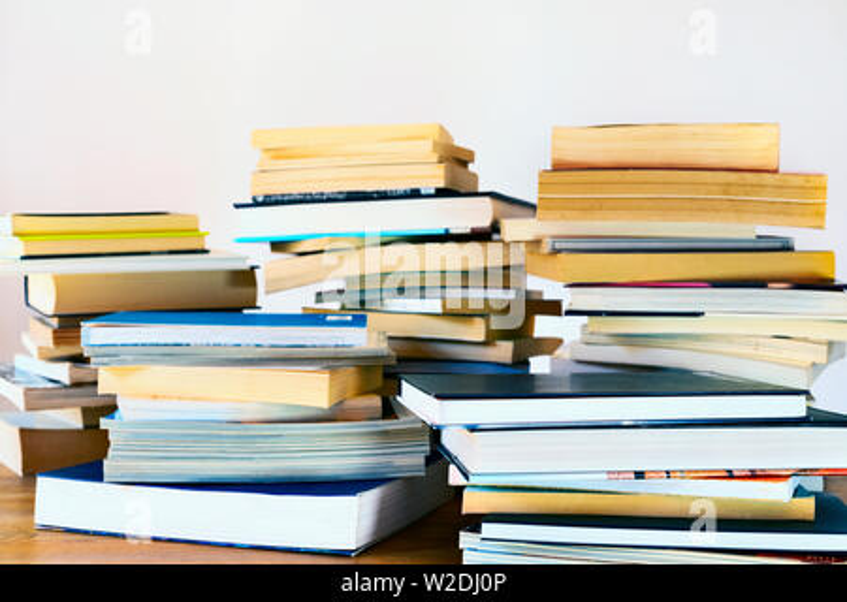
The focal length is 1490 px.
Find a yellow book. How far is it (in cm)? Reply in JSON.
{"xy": [631, 505], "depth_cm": 96.4}
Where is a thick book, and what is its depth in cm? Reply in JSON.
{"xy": [241, 508], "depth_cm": 102.2}
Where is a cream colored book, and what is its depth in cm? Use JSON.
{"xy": [669, 147], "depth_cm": 108.8}
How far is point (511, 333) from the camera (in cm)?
122.6
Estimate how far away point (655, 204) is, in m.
1.085
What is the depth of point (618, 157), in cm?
109.2
